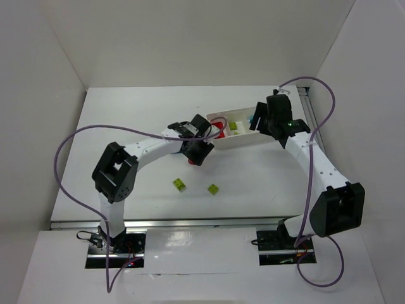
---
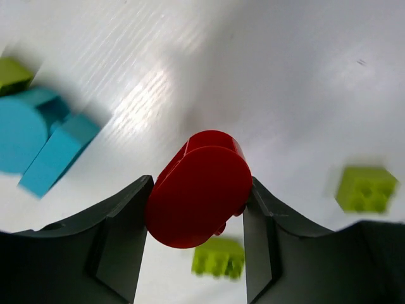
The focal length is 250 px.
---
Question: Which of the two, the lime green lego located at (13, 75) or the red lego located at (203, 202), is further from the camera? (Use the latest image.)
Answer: lime green lego

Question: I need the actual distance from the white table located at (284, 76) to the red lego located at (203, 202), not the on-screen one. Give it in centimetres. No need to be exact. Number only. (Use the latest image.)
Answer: 10

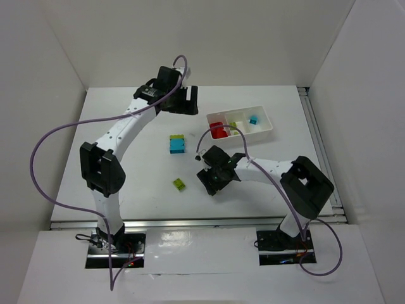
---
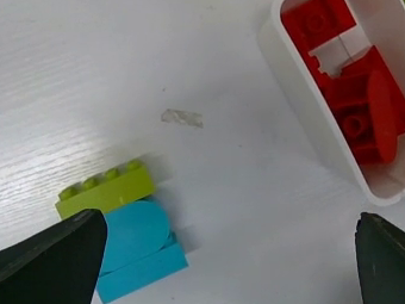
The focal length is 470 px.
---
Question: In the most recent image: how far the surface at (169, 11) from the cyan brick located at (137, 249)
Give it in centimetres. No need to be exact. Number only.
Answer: 17

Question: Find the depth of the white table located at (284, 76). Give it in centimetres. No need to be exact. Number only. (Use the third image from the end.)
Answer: 17

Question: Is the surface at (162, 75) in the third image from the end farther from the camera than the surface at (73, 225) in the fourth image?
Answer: Yep

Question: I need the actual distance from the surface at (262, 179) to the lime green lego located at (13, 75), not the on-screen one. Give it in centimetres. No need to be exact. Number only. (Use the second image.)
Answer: 19

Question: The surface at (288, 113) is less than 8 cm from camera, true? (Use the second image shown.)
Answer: Nope

